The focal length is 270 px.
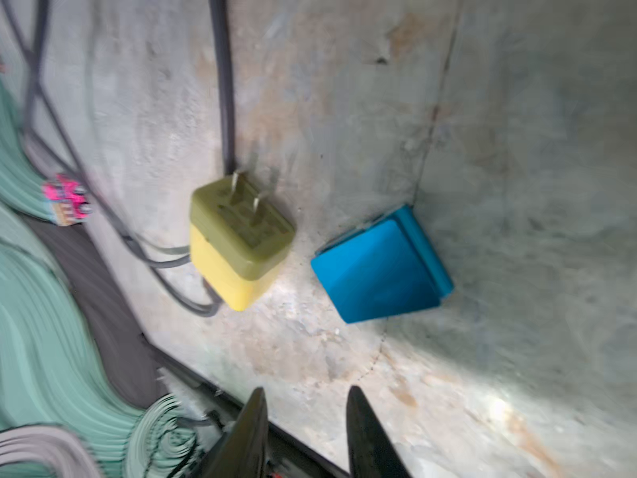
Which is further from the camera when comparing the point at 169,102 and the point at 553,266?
the point at 169,102

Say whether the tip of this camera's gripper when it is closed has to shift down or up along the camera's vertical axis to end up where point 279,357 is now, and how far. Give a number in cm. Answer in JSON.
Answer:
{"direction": "down", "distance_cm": 2.2}

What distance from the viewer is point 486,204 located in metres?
0.073

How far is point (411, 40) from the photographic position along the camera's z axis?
6.8 centimetres

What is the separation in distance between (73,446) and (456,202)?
1.927ft

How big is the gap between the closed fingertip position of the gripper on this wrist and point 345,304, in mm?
33

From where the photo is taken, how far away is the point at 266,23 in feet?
0.290

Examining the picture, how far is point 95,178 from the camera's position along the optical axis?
0.845ft

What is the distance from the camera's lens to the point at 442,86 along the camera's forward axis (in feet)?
0.224

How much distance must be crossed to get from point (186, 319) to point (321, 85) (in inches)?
10.08

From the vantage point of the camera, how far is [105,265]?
0.403 m

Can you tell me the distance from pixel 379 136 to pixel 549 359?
77 mm

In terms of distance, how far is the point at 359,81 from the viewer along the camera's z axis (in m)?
0.079

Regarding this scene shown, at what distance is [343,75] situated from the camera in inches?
3.19

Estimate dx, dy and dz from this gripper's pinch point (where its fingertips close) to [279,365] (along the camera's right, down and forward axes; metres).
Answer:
(-0.023, 0.029, 0.088)

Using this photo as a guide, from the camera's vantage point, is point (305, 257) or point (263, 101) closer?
point (263, 101)

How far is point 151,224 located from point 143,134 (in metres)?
0.078

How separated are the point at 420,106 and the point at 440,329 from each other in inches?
2.70

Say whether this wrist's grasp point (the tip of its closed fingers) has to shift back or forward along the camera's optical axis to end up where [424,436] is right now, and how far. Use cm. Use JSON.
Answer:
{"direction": "forward", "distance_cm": 2.8}

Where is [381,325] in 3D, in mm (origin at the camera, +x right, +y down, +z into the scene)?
(26, 34, 112)

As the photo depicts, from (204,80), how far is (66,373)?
478 millimetres

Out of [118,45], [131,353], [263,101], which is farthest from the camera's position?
[131,353]

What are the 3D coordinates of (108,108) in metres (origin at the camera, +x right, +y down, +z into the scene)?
(-0.148, -0.086, 0.183)

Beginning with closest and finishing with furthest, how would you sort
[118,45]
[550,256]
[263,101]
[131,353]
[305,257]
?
[550,256]
[263,101]
[305,257]
[118,45]
[131,353]

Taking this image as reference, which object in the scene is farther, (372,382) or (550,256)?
(372,382)

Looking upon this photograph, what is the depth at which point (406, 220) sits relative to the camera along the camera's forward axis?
7.9 centimetres

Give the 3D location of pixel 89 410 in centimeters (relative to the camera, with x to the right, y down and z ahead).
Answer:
(-35.4, 24.8, 39.1)
